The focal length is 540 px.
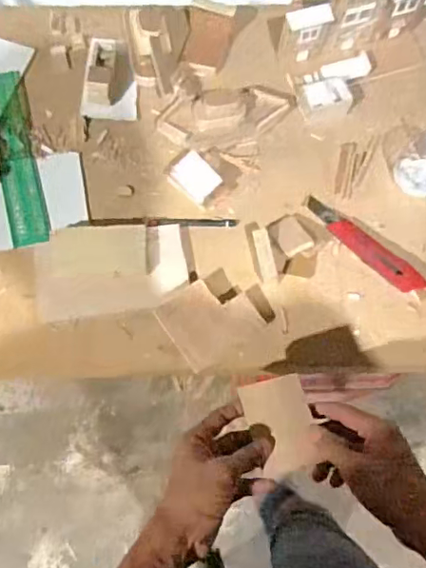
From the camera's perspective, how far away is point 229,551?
1207 millimetres

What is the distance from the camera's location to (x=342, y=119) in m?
0.73

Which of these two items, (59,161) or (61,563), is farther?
(61,563)

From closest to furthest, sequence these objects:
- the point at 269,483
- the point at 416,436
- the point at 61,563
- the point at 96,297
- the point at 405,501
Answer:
the point at 405,501 → the point at 269,483 → the point at 96,297 → the point at 61,563 → the point at 416,436

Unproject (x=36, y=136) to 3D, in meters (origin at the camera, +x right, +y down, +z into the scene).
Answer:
(-0.226, -0.189, 0.683)

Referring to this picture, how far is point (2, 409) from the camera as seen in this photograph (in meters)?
1.31

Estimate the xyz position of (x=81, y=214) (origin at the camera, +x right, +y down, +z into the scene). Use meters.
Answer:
(-0.163, -0.086, 0.659)

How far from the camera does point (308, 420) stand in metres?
0.51

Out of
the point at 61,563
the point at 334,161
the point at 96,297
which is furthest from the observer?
the point at 61,563

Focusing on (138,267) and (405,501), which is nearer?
(405,501)

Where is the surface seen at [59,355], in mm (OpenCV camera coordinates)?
(-181, 84, 621)

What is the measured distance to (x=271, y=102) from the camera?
71.5 centimetres

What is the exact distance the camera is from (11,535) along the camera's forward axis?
1.25 m

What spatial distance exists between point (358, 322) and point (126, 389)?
32.67 inches

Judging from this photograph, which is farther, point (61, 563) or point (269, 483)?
point (61, 563)

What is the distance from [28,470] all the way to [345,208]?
40.27 inches

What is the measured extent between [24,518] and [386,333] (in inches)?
40.77

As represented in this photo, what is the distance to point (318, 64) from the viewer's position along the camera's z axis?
74.7 cm

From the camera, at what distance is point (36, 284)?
0.63 meters

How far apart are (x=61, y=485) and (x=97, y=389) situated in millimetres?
247

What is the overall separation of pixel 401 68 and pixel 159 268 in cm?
44.7

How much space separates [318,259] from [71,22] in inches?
18.45

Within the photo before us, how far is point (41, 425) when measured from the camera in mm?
1312
